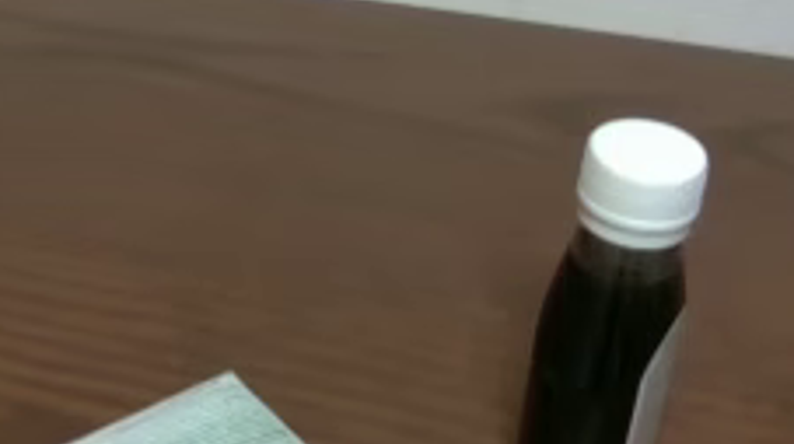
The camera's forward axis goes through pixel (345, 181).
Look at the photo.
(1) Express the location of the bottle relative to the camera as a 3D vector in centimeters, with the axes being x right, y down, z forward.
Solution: [6.5, 3.9, 28.7]
